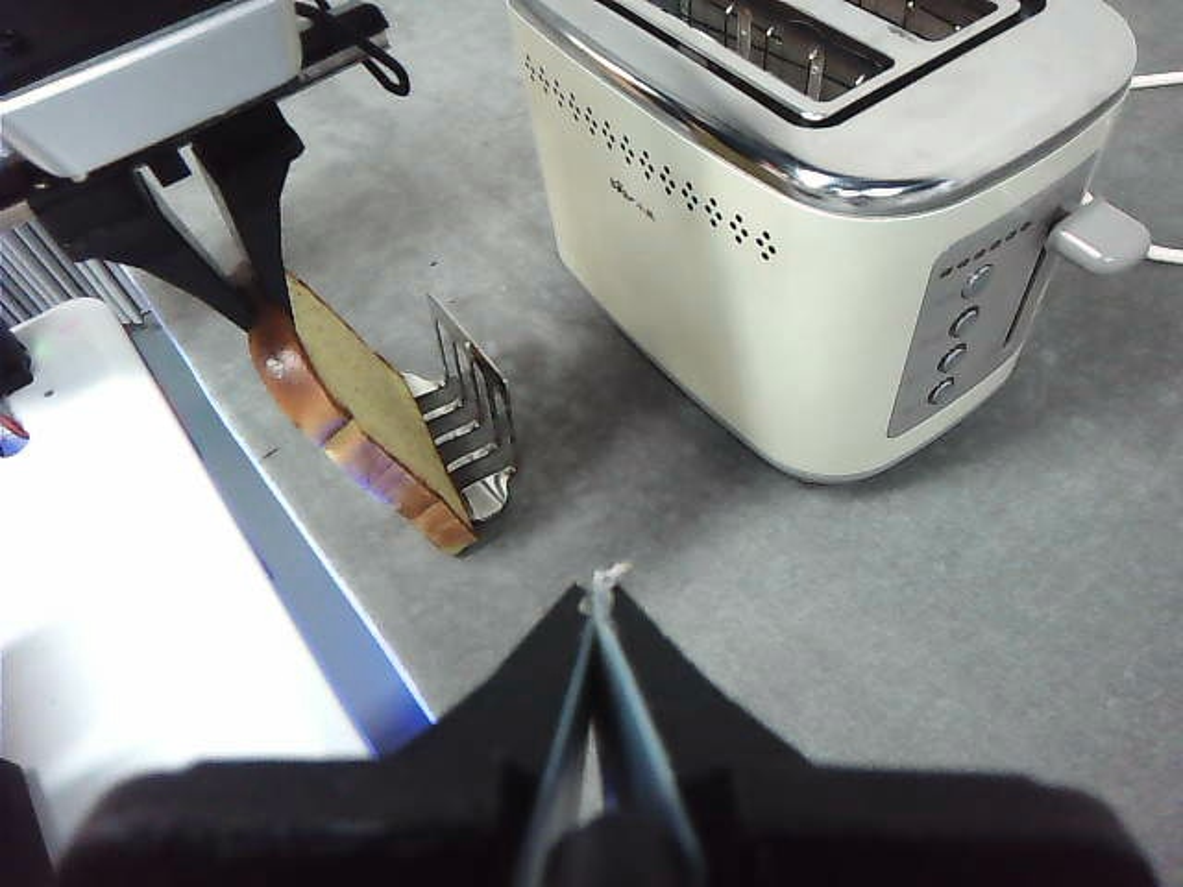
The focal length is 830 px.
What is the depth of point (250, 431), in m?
0.460
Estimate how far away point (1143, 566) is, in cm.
36.2
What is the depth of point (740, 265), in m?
0.312
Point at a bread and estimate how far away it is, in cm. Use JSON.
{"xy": [342, 396], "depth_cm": 31.0}
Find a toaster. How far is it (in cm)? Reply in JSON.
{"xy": [819, 202], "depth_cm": 26.6}
